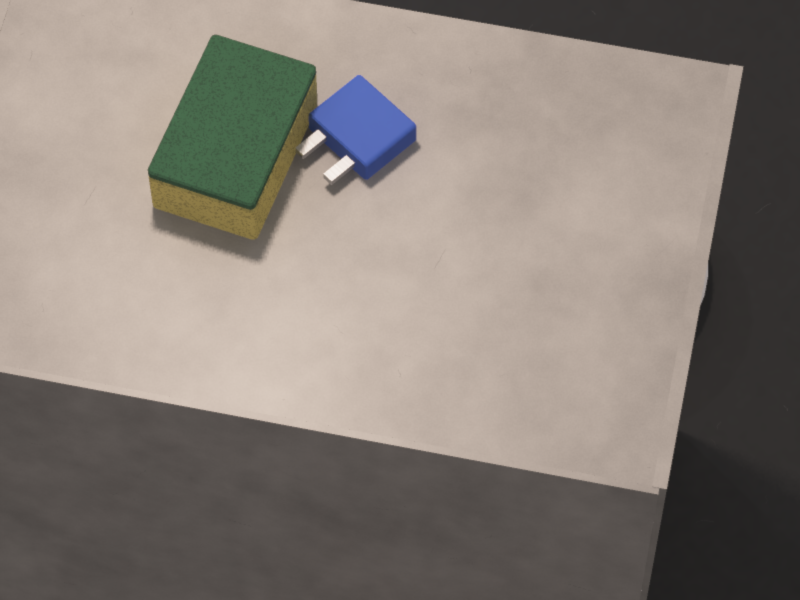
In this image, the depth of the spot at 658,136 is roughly 5 feet.
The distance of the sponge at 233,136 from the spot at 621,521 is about 1 foot.
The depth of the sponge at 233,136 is 5 feet.
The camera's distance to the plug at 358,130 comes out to 5 feet.
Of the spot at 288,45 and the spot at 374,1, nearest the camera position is the spot at 288,45.
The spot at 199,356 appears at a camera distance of 5 feet.
